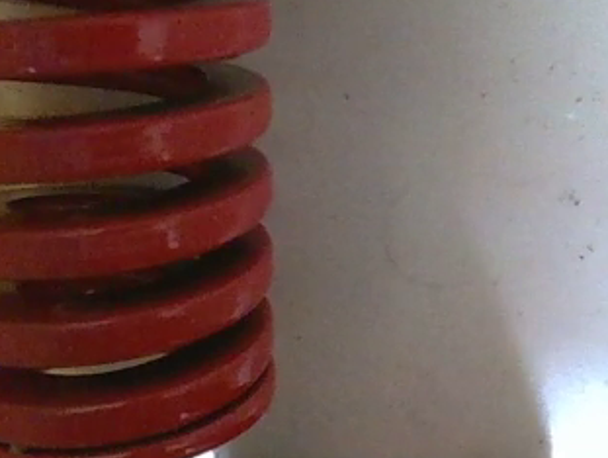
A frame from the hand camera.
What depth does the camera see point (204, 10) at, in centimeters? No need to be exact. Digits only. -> 6
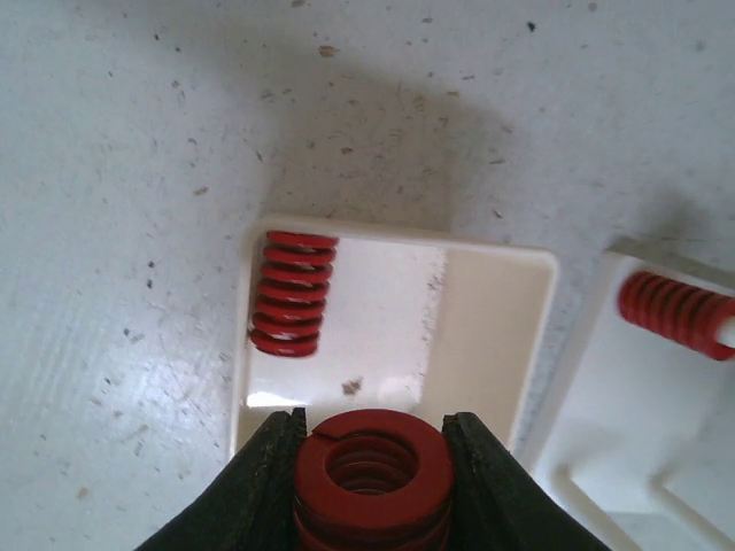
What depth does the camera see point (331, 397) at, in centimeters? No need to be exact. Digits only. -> 23
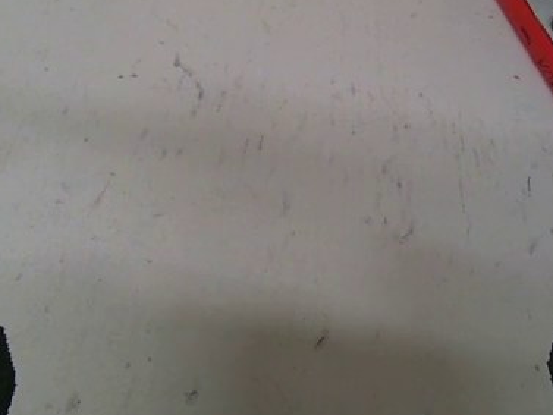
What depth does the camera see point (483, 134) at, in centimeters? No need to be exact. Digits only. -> 23
